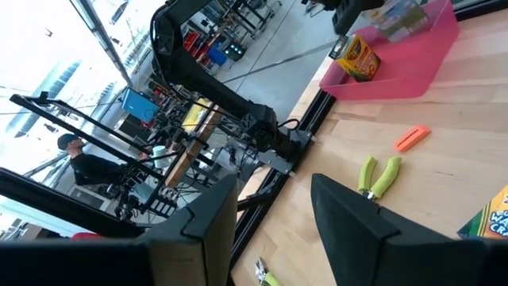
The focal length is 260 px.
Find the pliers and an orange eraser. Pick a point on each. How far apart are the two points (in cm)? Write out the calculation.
Pliers: at (373, 191), depth: about 42.1 cm
Orange eraser: at (418, 131), depth: about 42.3 cm
Difference across the image: about 12.5 cm
Depth difference = 42.3 - 42.1 = 0.2 cm
Straight-line distance = sqrt(difference across the image^2 + depth difference^2) = sqrt(12.5^2 + 0.2^2) = 12.5 cm
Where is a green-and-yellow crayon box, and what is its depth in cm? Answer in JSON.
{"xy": [487, 226], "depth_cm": 27.6}
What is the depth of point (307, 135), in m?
0.662
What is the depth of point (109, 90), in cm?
452.0
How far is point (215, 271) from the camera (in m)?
0.071
